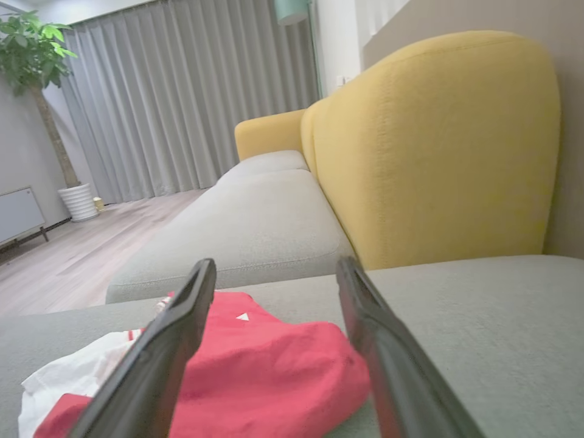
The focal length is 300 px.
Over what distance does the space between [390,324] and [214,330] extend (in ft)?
0.643

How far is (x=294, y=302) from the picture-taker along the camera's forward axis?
0.366 meters

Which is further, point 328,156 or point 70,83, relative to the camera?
point 70,83

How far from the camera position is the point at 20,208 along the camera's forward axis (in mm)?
2239

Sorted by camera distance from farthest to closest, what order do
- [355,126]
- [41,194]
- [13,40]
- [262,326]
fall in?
[41,194] > [13,40] > [355,126] > [262,326]

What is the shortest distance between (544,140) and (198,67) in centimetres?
369.6

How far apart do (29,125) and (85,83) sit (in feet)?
2.952

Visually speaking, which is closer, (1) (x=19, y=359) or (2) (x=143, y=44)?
(1) (x=19, y=359)

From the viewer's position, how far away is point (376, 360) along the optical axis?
0.072m

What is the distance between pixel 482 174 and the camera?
489 millimetres

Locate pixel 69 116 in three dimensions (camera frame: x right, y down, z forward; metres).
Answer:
(-2.679, -1.244, 3.498)

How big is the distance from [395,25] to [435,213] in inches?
39.11

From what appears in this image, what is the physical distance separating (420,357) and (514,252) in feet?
1.921

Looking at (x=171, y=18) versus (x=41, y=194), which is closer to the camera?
(x=41, y=194)

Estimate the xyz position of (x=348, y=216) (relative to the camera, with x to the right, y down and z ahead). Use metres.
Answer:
(0.130, -0.005, 0.711)

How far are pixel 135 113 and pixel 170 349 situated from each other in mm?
4158

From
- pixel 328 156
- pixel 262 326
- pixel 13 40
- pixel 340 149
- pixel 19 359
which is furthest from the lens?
pixel 13 40

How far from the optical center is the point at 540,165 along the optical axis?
491 millimetres

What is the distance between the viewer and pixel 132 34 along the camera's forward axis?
132.15 inches

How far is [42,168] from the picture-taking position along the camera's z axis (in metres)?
2.947

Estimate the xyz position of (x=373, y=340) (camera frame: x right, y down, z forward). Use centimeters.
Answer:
(2.1, 3.1, 7.6)

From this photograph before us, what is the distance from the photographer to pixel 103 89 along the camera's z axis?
348.0cm

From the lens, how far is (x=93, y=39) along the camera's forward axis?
334.8 centimetres
